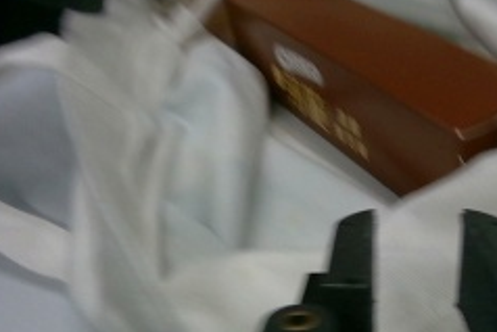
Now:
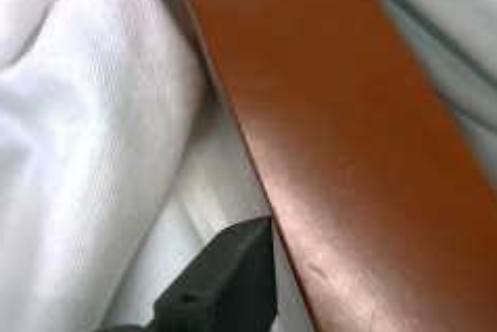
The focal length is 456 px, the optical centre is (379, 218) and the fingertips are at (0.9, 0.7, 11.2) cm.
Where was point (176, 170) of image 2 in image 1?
[268, 122]
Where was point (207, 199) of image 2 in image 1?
[289, 137]
